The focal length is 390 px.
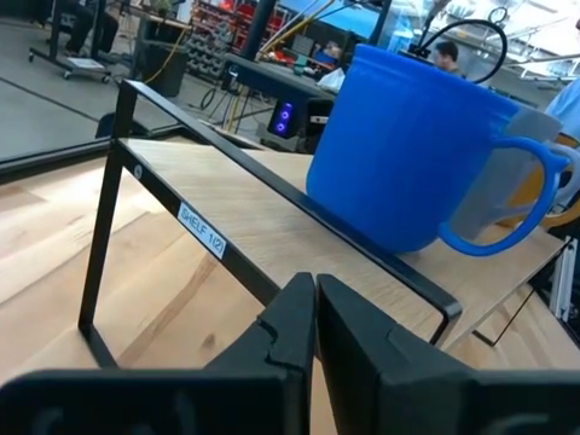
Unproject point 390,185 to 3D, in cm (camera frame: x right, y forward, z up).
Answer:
(4.9, 19.1, 1.5)

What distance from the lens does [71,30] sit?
441.9 centimetres

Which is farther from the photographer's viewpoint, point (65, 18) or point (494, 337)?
point (65, 18)

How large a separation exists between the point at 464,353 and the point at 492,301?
273 mm

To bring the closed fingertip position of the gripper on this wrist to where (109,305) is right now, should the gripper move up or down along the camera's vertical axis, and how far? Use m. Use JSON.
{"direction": "down", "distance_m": 0.052}

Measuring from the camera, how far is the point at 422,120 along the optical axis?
17.5 centimetres

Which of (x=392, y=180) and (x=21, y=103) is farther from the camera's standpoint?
(x=21, y=103)

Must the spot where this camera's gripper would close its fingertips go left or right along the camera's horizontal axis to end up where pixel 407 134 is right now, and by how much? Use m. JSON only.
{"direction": "right", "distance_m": 0.046}

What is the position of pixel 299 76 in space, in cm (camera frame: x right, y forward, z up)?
(3.1, 139.2, 49.8)

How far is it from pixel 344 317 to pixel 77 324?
280mm

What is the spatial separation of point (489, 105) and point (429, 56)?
1.587 feet

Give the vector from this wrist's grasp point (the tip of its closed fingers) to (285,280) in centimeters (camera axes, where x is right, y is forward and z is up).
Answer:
(-0.9, 4.6, -0.5)

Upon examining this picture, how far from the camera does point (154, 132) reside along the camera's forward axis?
2.342ft

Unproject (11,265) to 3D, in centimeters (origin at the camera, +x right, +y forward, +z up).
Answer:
(-23.2, 31.7, -4.0)

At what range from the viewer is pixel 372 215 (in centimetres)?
20.0

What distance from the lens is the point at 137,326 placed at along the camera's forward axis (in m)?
0.310

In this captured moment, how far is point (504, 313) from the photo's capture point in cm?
58.7

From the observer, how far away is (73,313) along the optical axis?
297 millimetres

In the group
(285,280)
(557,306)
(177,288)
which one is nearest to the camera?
(285,280)

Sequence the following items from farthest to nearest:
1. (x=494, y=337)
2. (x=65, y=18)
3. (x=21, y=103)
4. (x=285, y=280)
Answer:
(x=65, y=18), (x=21, y=103), (x=494, y=337), (x=285, y=280)

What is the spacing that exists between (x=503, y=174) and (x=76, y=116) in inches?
154.64

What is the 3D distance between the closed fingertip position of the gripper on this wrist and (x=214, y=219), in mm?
85

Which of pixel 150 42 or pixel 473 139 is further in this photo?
pixel 150 42

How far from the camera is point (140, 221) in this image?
441mm

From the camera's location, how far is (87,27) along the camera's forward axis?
14.633 ft

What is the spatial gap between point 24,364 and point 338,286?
254mm

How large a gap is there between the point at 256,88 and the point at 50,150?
82.2cm
